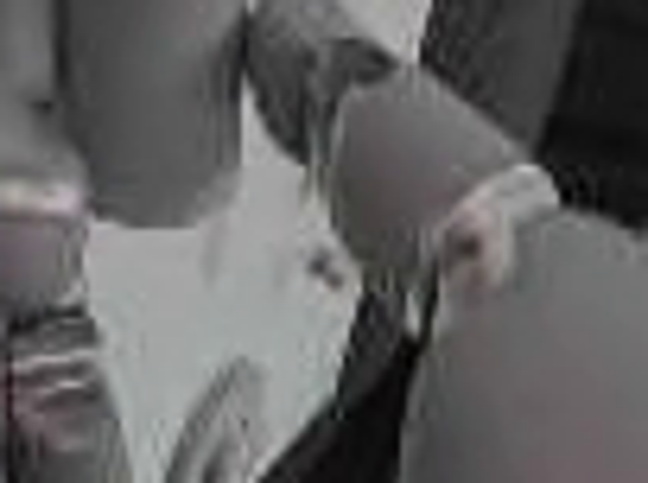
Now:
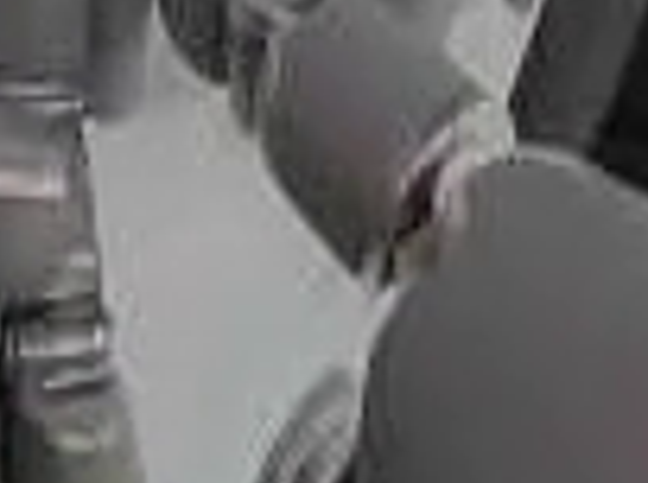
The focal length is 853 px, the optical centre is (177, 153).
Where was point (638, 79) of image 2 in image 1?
[581, 77]
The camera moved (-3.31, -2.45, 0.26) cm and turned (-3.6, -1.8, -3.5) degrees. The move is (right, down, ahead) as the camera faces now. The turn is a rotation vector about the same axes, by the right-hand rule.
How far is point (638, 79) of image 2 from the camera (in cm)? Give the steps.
Match in image 1: (581, 77)
Lens distortion: too large to triangulate
Estimated depth ≈ 135.5 cm
